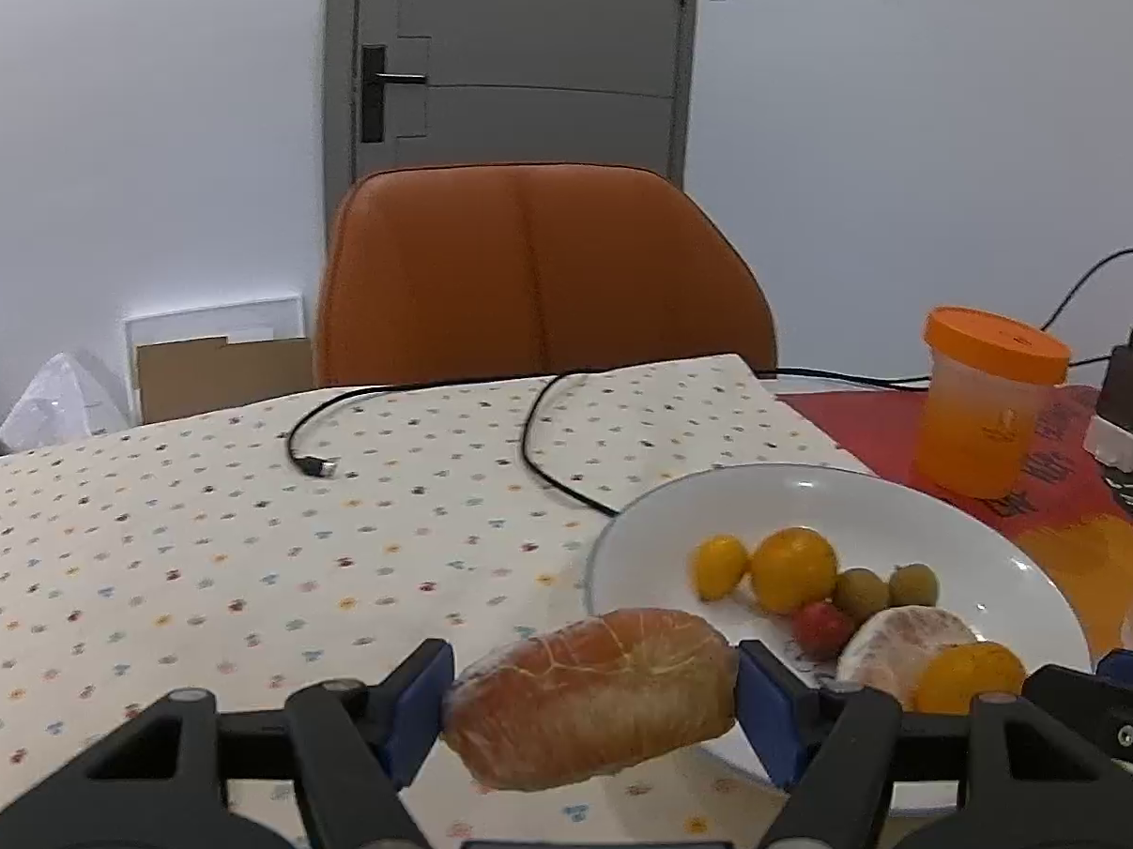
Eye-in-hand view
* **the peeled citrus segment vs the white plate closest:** the peeled citrus segment
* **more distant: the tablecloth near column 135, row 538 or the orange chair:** the orange chair
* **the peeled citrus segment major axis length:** 6.1 centimeters
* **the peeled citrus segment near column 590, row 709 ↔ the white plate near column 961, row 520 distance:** 25.1 centimeters
